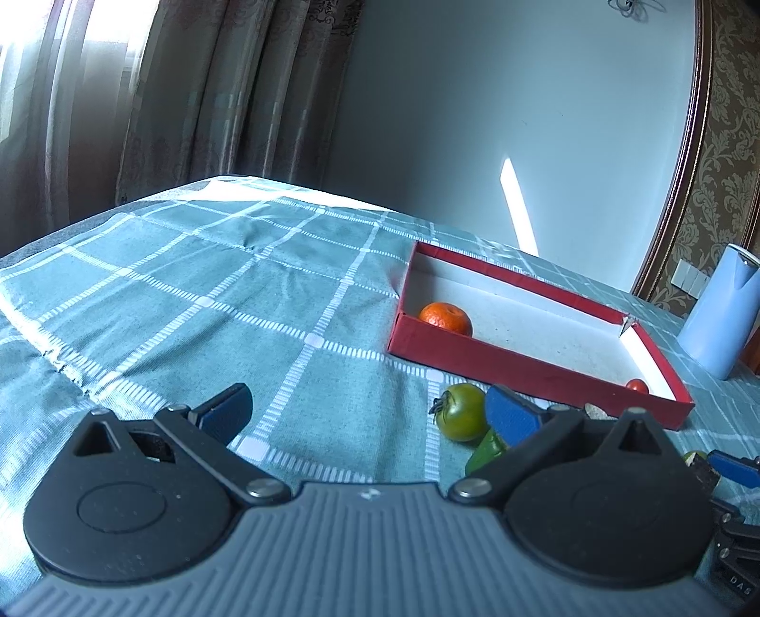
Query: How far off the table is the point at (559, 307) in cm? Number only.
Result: 1.6
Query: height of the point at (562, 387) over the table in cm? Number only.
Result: 1.8
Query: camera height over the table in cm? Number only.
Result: 14.5
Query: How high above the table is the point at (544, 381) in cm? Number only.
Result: 1.8
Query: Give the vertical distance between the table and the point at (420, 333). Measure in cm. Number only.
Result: 2.4
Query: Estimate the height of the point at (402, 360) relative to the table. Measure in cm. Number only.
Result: 0.0
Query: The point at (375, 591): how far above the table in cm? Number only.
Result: 9.6
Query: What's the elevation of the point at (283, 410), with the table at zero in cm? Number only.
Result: 0.0
